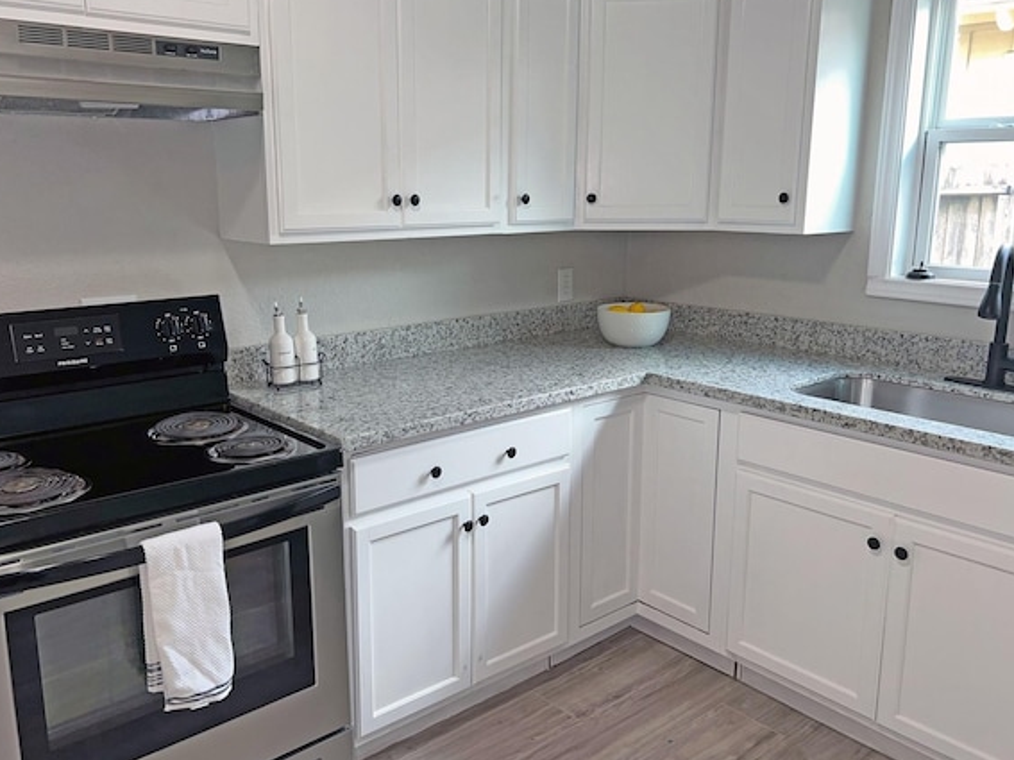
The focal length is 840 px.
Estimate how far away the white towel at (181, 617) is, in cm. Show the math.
Opposite edges: (178, 530), (194, 710)
Physical span ≈ 34.8 cm
Apparent span = √((194 - 178)² + (710 - 530)²) = 181 px
Distance from the camera = focal length · physical span / apparent span = 840 · 34.8 / 181 = 161.5 cm
